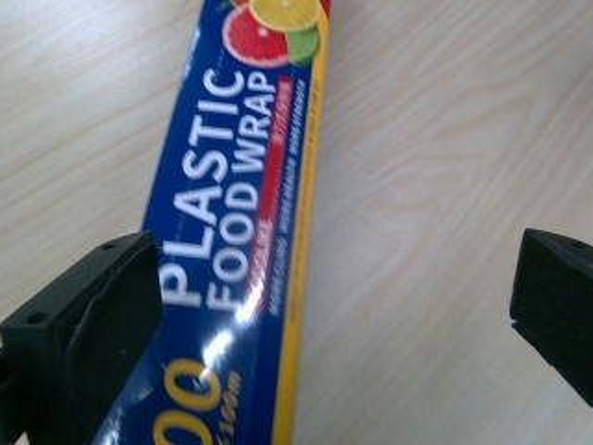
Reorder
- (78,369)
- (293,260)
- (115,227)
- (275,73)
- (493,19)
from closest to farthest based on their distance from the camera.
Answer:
(78,369)
(293,260)
(275,73)
(115,227)
(493,19)

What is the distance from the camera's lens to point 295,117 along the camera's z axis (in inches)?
5.47

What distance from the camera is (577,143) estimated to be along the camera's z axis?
22.2 cm

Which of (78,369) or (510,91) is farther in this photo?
(510,91)

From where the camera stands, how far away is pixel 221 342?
11.0 centimetres

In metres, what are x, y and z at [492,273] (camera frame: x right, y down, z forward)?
(0.090, 0.024, 0.185)

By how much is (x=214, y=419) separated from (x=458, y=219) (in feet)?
0.474

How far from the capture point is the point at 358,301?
17.3cm

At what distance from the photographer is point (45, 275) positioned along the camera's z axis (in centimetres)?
16.2

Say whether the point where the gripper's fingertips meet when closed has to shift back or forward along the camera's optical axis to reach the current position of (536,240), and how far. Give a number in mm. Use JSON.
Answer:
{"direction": "back", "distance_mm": 28}

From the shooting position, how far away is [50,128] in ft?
0.613

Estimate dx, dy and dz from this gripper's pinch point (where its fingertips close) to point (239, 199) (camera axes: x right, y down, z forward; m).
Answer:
(-0.027, -0.015, 0.012)

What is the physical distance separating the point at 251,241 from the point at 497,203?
0.140m

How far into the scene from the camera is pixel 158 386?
95 mm

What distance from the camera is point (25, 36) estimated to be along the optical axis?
20.5 cm

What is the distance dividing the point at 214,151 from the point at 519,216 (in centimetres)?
15.5

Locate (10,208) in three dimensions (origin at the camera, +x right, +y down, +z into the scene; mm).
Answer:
(-122, -6, 170)

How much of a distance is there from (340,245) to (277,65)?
0.081m

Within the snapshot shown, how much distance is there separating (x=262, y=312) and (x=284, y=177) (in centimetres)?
4.4

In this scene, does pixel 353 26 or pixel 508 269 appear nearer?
pixel 508 269

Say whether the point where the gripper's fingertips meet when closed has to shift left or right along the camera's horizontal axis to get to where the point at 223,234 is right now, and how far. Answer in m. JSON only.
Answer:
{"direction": "left", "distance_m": 0.032}

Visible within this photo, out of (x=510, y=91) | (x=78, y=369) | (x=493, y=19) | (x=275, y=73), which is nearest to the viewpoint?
(x=78, y=369)

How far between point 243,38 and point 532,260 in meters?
0.124

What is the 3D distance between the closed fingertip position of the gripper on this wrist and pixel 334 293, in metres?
0.064

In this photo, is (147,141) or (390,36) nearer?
(147,141)

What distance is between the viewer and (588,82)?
0.791ft

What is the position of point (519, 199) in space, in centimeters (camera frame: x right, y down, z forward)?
(11.3, -1.2, 20.3)
